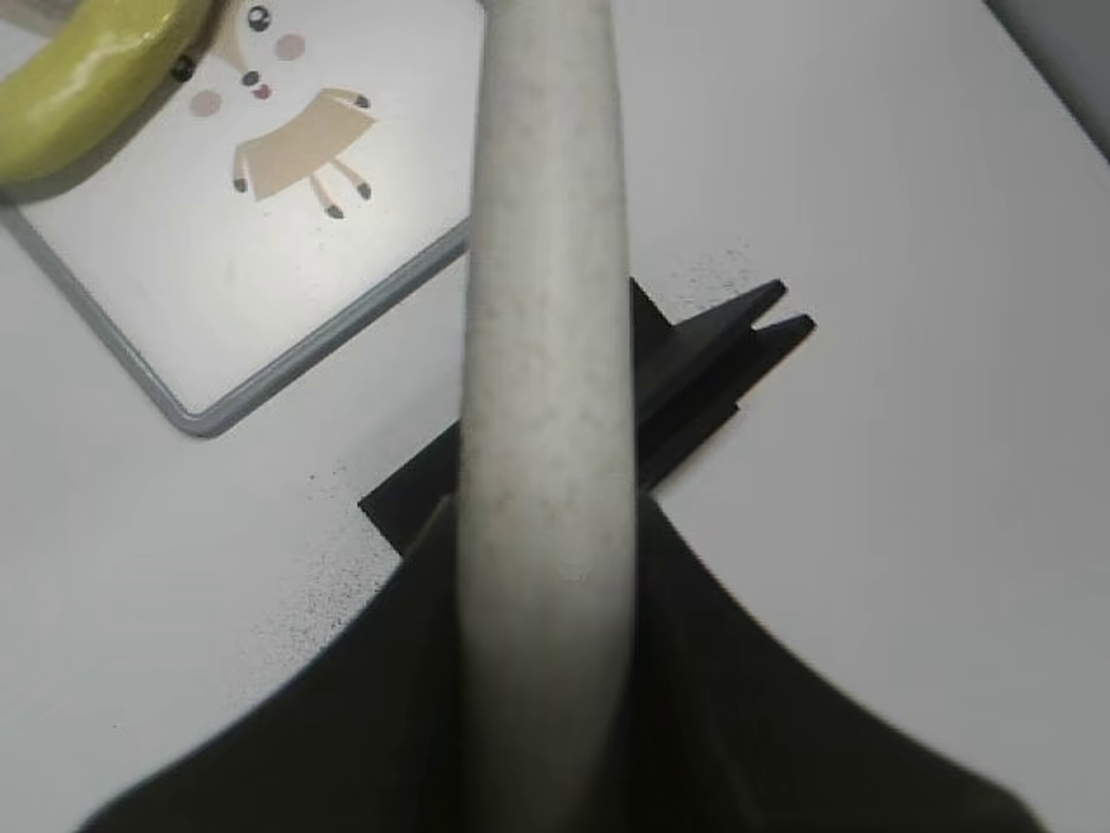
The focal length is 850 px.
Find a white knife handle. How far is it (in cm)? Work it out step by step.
Pixel: (548, 455)
Edge pixels: (463, 416), (632, 416)
Apparent size = 632 - 463 = 169 px
Real size ≈ 1.9 cm
Distance from the camera = focal length * real size / apparent size = 850 * 1.9 / 169 = 9.6 cm
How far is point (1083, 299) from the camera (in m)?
0.41
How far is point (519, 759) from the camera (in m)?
0.09
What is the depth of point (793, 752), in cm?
6.4
